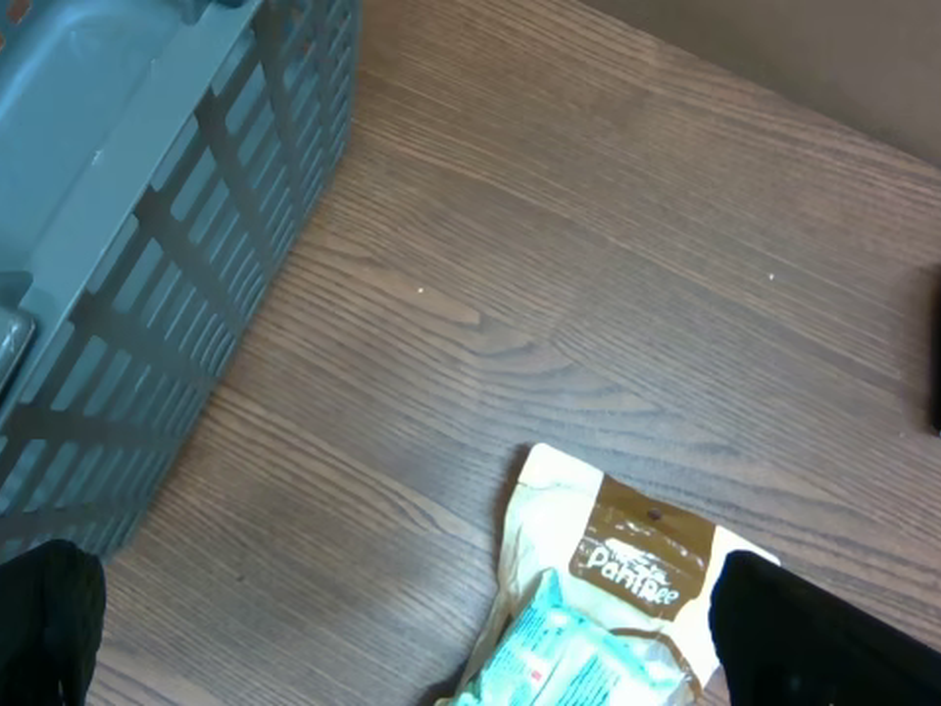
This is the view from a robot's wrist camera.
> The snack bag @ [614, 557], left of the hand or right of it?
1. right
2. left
1
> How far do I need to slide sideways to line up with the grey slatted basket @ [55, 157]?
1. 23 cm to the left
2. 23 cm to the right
1
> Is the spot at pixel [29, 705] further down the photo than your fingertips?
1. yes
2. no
1
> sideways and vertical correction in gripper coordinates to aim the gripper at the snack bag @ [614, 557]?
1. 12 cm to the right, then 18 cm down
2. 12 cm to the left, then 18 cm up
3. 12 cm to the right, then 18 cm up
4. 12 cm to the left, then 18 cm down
1
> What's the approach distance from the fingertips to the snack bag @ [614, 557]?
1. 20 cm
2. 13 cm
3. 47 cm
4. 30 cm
1
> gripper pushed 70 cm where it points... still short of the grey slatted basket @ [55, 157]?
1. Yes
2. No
2
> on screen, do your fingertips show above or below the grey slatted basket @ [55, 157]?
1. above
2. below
2
